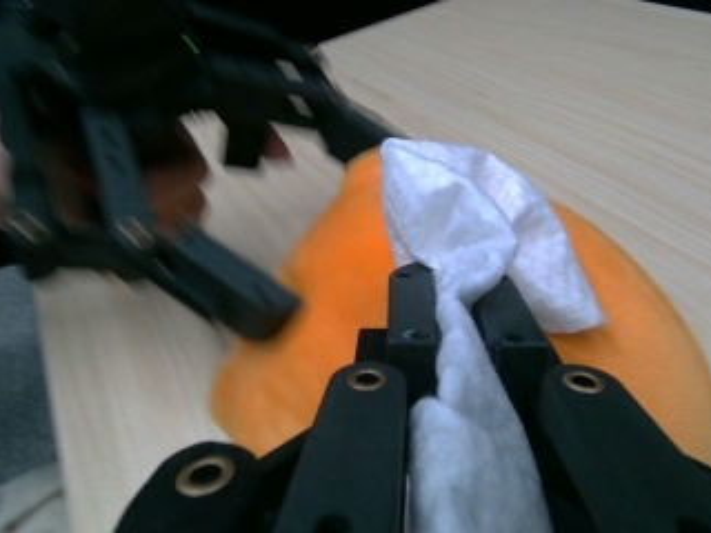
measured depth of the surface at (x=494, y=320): 82 millimetres
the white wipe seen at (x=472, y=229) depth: 102 millimetres
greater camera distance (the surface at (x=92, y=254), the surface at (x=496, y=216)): The surface at (x=92, y=254)
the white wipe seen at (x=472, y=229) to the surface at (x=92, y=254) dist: 99 millimetres
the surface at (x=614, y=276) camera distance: 125 millimetres
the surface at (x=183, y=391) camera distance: 227 millimetres
